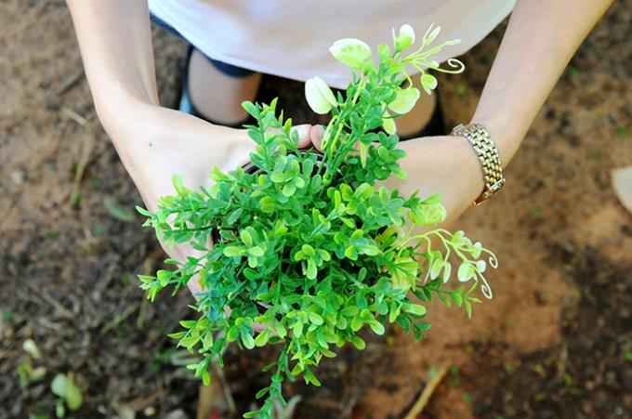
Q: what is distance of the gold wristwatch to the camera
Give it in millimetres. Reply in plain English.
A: It's roughly 774 millimeters from the lens.
